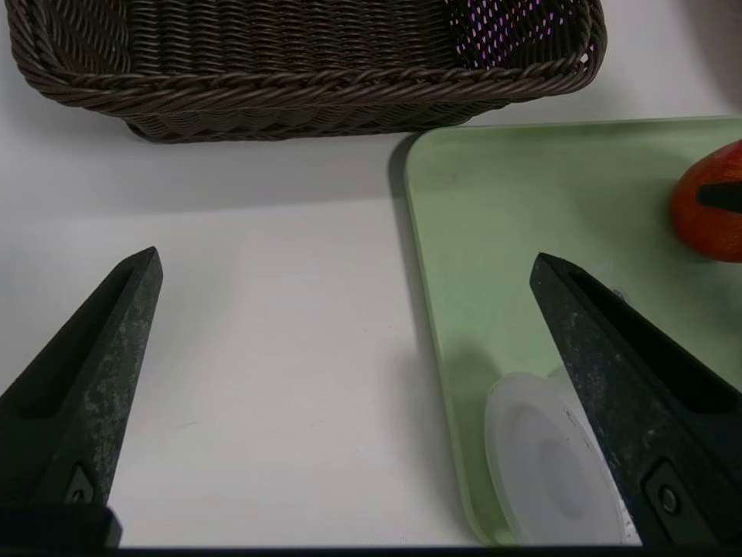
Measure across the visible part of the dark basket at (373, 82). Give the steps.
Real size ≈ 28.3 cm
Edges: (21, 71), (596, 71)
Size in pixels = 596 − 21 = 575 px
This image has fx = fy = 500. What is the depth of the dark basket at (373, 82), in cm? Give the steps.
Distance = focal length × real size / size in pixels = 500 × 28.3 / 575 = 24.6 cm
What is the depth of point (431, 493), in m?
0.283
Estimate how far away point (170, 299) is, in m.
0.298
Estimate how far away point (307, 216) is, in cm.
32.2
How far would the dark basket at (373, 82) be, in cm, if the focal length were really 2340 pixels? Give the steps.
Distance = focal length × real size / size in pixels = 2340 × 28.3 / 575 = 115.2 cm
